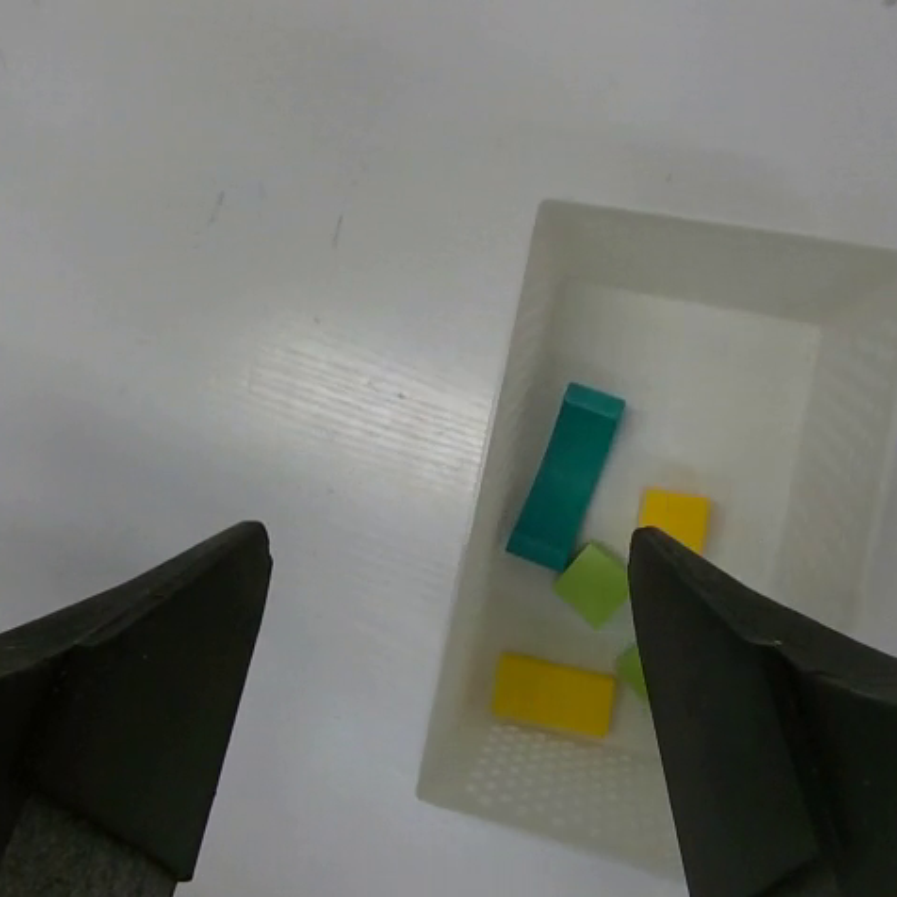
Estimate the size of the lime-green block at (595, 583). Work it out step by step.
Physical size ≈ 2.7 cm
Opposite edges: (573, 562), (619, 606)
Size in pixels = √((619 - 573)² + (606 - 562)²) = 64 px
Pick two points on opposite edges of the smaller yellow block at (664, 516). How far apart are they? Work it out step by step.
Physical size ≈ 2.8 cm
Opposite edges: (639, 511), (707, 526)
Size in pixels = √((707 - 639)² + (526 - 511)²) = 70 px
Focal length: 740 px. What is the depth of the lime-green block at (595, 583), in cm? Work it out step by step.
Distance = focal length × physical size / size in pixels = 740 × 2.7 / 64 = 31.2 cm
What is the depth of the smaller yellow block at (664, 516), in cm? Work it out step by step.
Distance = focal length × physical size / size in pixels = 740 × 2.8 / 70 = 29.6 cm
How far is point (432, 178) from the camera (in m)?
0.346
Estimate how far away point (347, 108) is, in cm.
35.4
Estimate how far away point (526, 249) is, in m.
0.337
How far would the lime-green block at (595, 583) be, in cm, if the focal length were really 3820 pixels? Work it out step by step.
Distance = focal length × physical size / size in pixels = 3820 × 2.7 / 64 = 161.2 cm
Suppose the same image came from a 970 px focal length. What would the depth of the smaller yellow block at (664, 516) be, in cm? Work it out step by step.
Distance = focal length × physical size / size in pixels = 970 × 2.8 / 70 = 38.8 cm
